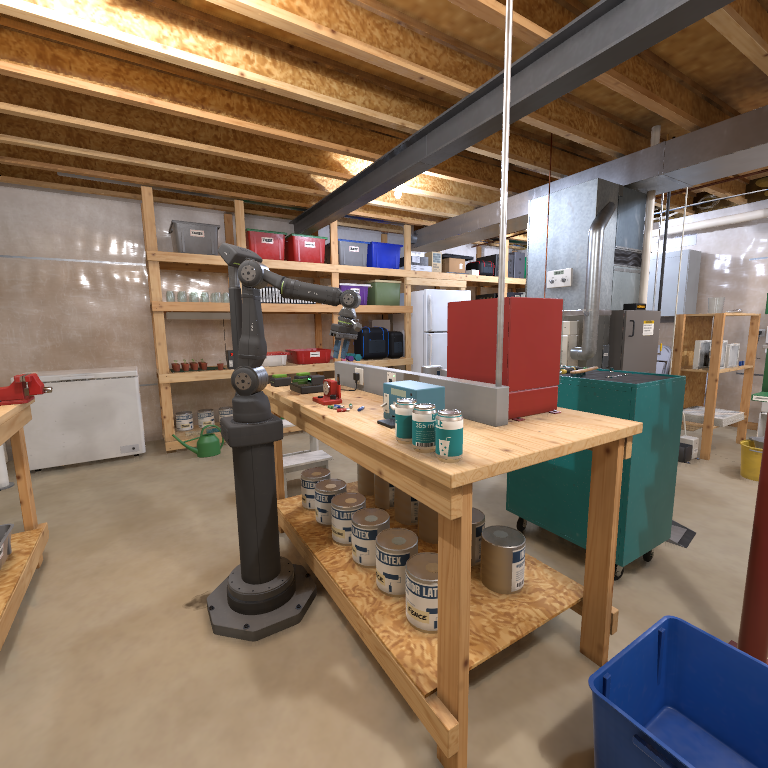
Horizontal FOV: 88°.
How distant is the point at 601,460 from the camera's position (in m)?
1.353

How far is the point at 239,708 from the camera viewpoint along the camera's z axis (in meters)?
1.290

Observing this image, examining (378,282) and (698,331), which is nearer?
(698,331)

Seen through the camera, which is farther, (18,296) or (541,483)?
(18,296)

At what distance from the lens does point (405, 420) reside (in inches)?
42.92

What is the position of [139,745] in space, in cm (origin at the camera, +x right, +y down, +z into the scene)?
(-73.1, 108.0, 117.9)

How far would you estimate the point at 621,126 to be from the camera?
3031mm

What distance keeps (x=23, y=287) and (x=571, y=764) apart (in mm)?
5080

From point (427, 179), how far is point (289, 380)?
2.814 metres

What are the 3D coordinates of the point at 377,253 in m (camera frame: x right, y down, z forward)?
(-0.082, -1.637, 4.951)

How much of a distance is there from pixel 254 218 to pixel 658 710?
5.162m

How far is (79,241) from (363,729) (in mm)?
4653

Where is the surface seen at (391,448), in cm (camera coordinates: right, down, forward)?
(2.1, 17.8, 108.9)

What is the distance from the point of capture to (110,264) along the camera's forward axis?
4.025 metres

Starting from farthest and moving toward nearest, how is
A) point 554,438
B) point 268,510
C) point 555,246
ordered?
point 555,246, point 268,510, point 554,438

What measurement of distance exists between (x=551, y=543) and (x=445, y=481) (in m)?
1.701

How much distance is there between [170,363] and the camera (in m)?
4.403

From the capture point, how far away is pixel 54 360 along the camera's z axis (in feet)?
12.717

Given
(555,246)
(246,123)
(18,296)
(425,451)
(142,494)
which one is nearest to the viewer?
(425,451)

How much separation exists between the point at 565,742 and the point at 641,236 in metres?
3.509

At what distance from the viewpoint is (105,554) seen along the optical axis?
218.6 cm

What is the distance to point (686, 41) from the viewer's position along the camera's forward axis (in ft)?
7.141

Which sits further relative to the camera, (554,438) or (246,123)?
(246,123)
